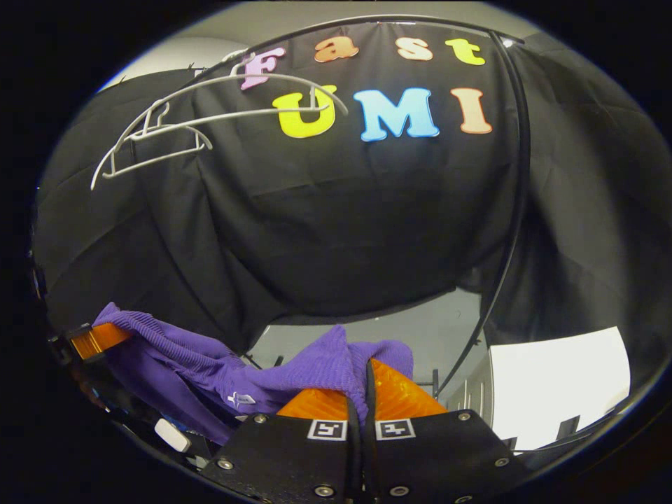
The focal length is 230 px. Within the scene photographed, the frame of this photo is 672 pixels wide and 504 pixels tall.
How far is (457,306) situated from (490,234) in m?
0.544

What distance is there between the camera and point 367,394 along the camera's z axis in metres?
0.090

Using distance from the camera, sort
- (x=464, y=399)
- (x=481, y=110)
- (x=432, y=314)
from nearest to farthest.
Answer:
(x=464, y=399) → (x=481, y=110) → (x=432, y=314)

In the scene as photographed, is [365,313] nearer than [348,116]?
No

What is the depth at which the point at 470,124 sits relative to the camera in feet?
2.403

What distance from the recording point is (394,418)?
66 millimetres

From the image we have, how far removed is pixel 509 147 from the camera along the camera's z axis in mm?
735

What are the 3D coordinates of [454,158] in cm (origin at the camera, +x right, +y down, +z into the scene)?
(52.9, -49.6, 84.3)

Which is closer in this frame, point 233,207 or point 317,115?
point 317,115

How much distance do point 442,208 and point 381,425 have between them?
3.574ft

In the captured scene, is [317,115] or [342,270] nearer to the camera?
[317,115]

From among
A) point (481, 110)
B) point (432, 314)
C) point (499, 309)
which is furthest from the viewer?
point (432, 314)

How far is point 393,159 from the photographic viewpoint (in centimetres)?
90.5

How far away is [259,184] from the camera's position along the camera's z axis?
1.023 meters

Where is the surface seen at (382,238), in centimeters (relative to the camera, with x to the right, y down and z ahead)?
(23.0, -7.7, 109.3)

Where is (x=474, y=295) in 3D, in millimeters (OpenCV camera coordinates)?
(914, 324, 1258)

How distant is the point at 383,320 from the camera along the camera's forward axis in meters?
1.258

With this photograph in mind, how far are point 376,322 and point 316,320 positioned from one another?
0.371 metres

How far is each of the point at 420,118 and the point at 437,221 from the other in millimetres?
578

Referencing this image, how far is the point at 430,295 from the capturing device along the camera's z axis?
1293mm

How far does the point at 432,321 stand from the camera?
1.166 metres

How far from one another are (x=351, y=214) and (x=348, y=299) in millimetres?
576

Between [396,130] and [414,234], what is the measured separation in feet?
1.913
